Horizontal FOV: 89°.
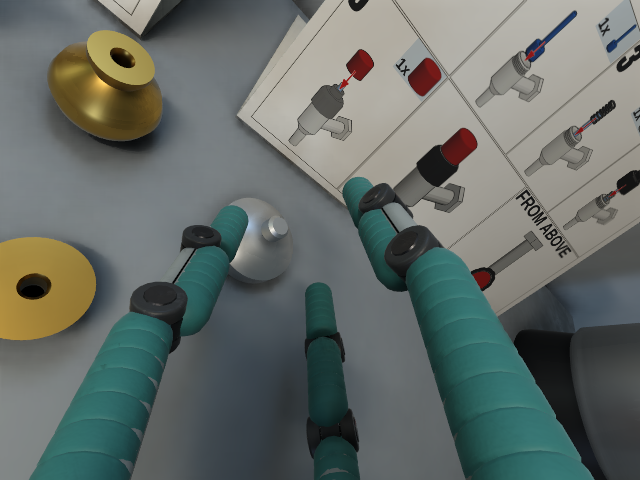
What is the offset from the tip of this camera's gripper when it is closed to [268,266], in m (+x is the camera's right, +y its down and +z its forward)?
(-0.028, 0.014, 0.062)

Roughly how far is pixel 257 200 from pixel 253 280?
60 millimetres

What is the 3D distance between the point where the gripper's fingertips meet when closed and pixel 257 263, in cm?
6.7

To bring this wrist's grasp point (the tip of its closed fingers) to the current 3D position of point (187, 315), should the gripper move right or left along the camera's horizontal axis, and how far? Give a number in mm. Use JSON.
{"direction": "left", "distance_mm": 31}

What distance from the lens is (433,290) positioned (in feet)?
0.24

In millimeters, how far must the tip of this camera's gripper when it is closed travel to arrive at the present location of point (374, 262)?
72

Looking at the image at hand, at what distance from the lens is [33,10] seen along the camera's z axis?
19.1 centimetres

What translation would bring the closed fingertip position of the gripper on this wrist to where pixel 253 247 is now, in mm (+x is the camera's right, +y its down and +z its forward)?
(-36, 1, 54)

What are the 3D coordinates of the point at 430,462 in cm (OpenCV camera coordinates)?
(10.3, 20.8, 30.6)

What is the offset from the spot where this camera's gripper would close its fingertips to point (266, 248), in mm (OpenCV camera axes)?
(-29, 2, 59)

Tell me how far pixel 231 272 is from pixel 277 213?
0.191 feet

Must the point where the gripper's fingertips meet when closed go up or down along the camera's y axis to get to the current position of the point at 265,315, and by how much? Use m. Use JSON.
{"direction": "down", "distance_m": 0.050}

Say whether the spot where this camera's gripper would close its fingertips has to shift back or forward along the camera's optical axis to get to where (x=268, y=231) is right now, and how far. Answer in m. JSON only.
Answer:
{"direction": "forward", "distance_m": 0.047}

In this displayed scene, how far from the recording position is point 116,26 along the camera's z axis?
22.3 cm

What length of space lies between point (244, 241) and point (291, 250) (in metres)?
0.04

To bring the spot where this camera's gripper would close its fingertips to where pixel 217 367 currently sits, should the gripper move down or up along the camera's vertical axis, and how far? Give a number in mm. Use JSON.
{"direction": "down", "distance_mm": 75}

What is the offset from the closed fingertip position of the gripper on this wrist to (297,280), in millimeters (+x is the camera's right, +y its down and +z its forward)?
(-10, 29, 97)

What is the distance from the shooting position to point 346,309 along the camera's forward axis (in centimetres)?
29.1

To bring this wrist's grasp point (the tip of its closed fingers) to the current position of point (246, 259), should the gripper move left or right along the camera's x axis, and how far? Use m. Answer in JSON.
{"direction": "left", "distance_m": 0.041}

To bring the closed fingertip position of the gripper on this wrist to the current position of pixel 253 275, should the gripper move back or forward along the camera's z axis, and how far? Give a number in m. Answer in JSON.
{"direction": "forward", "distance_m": 0.056}
